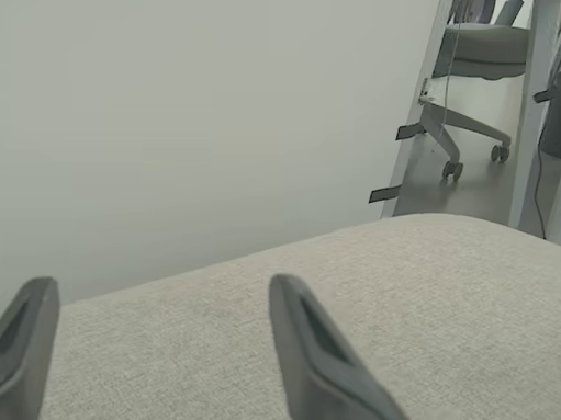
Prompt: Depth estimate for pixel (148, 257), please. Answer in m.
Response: 0.623 meters

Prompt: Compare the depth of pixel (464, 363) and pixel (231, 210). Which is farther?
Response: Pixel (231, 210)

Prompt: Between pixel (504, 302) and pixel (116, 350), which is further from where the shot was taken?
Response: Pixel (504, 302)

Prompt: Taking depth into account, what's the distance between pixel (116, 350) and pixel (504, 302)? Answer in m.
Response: 0.285 meters

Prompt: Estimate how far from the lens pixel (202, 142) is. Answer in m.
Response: 0.613 meters

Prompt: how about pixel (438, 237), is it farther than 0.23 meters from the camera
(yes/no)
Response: Yes

